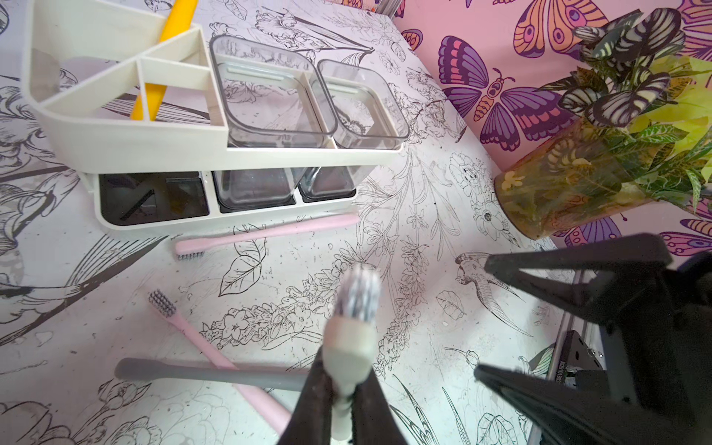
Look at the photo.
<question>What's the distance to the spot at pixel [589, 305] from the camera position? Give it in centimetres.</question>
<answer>It's 15.9 centimetres away.</answer>
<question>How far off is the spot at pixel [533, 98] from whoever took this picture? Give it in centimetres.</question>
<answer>51.3 centimetres, roughly.</answer>
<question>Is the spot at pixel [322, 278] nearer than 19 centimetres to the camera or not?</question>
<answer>No.</answer>
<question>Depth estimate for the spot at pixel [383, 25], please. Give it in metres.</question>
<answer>Roughly 0.592 metres from the viewpoint.</answer>
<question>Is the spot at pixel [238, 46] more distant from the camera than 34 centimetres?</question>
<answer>No.</answer>
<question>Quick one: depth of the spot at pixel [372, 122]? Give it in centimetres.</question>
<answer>That's 23.3 centimetres.</answer>
